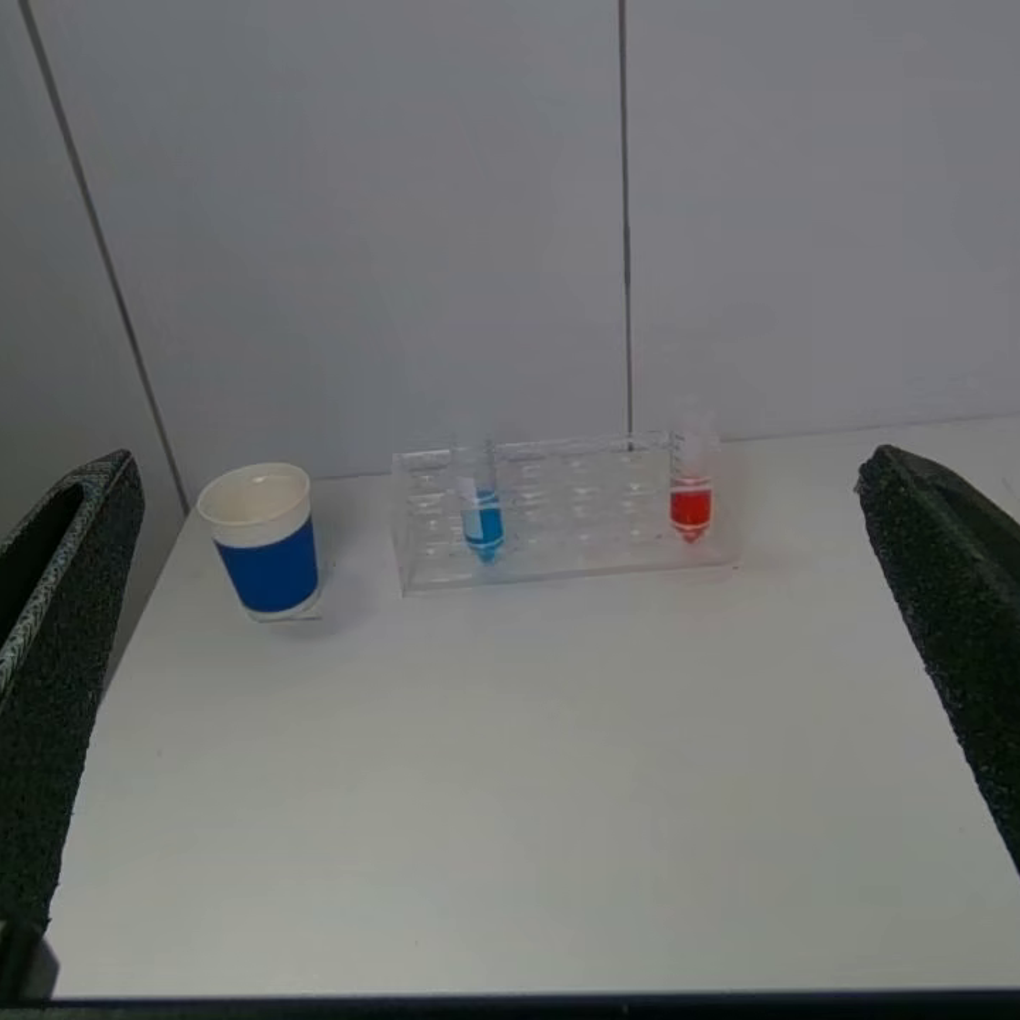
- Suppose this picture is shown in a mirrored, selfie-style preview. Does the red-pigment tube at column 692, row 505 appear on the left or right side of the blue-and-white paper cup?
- Left.
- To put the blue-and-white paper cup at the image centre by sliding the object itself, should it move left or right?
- Right.
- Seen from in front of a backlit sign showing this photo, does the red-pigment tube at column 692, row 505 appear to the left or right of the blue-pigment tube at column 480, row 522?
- Right.
